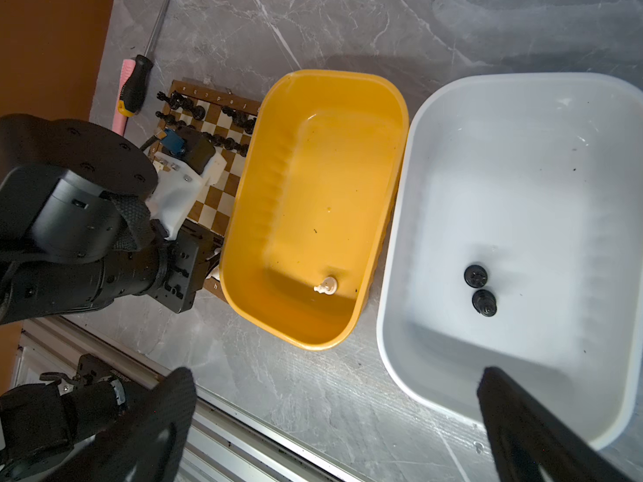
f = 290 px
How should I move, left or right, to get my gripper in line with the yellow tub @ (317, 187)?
left

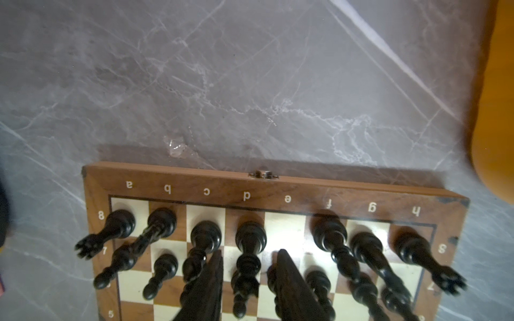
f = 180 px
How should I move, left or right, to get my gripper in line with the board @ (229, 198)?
left

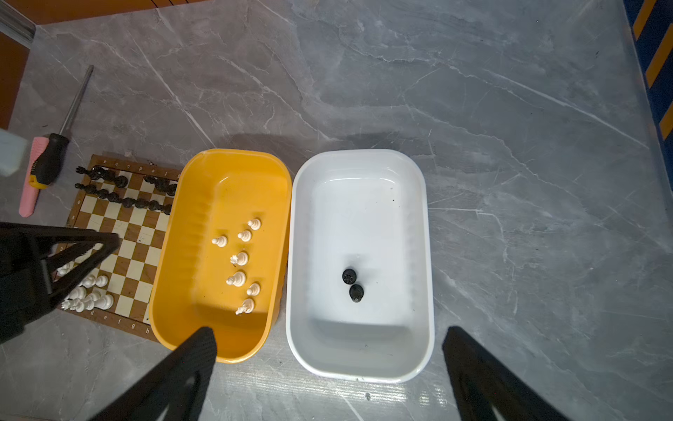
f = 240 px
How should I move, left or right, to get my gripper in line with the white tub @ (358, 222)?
right

